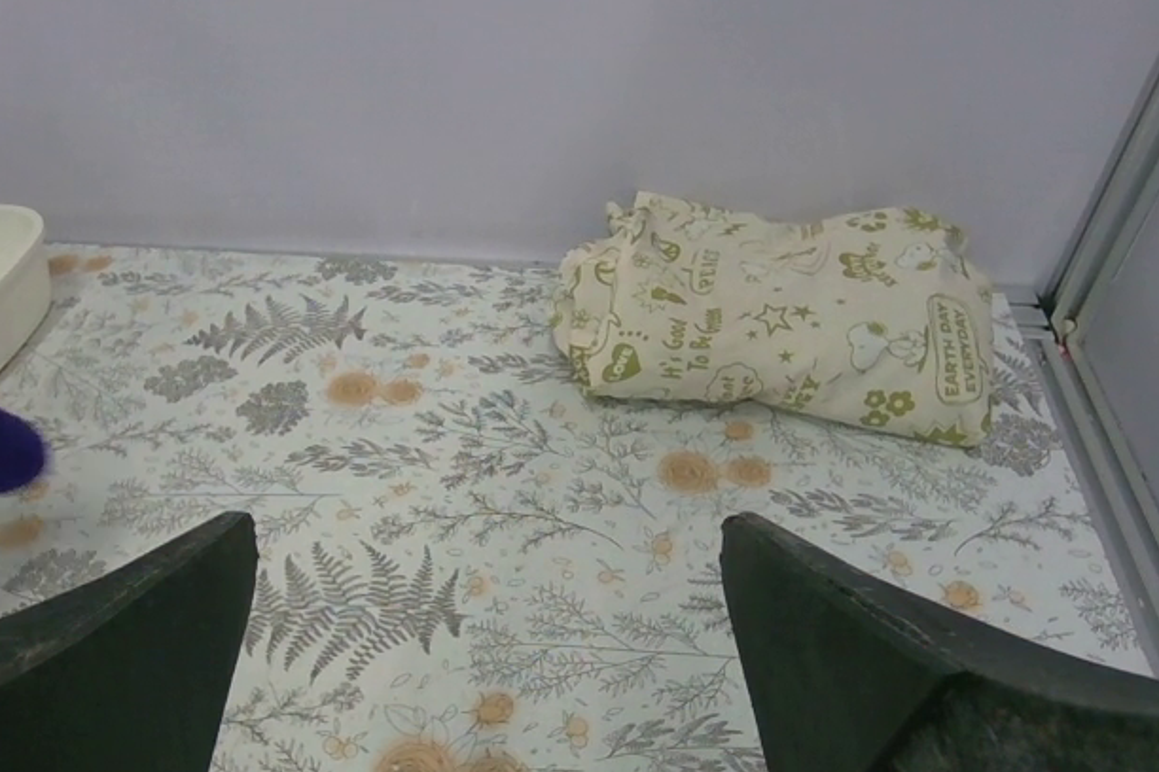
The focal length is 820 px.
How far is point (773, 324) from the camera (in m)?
0.54
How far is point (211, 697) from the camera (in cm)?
12.6
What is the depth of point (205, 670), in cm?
12.4
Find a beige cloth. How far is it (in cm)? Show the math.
Location: (820, 318)
Edge pixels: (563, 275), (993, 335)
Size in the image = √((993 − 563)² + (335 − 275)²) = 434 px
Real size ≈ 29.3 cm
Depth = focal length × real size / size in the image = 820 × 29.3 / 434 = 55.4 cm
